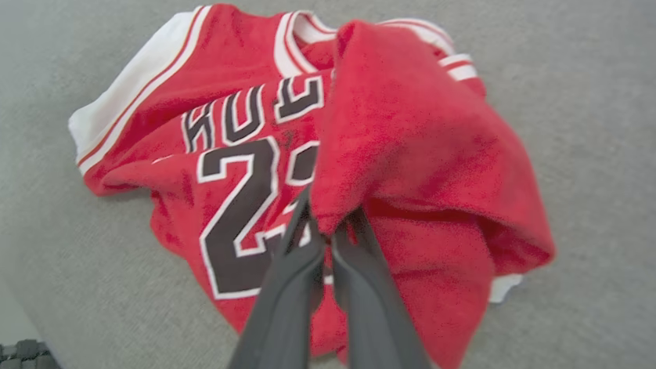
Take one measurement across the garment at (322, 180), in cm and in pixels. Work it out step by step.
True span ≈ 18.7 cm
Opposite edges: (210, 298), (452, 45)
Span in the image = √((452 - 210)² + (298 - 45)²) = 350 px
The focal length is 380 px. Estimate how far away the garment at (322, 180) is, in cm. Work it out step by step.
Depth = focal length · true span / span in the image = 380 · 18.7 / 350 = 20.3 cm
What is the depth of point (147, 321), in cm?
21.1
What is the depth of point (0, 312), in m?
0.61
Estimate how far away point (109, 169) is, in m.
0.25
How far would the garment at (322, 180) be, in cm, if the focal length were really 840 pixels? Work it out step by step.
Depth = focal length · true span / span in the image = 840 · 18.7 / 350 = 44.9 cm
